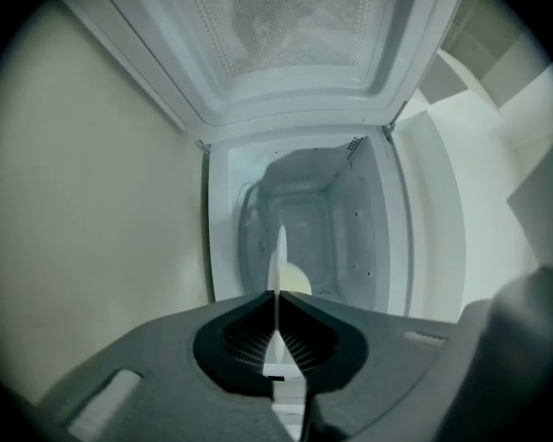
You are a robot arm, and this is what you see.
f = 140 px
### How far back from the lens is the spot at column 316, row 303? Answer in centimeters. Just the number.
8.1

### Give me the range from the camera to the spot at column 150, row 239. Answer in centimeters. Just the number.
9.4

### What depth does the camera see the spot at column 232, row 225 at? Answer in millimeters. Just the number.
164

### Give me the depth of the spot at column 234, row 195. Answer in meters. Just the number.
0.174

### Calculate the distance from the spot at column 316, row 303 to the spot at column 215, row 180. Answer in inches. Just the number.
6.6

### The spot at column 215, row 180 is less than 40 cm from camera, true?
yes

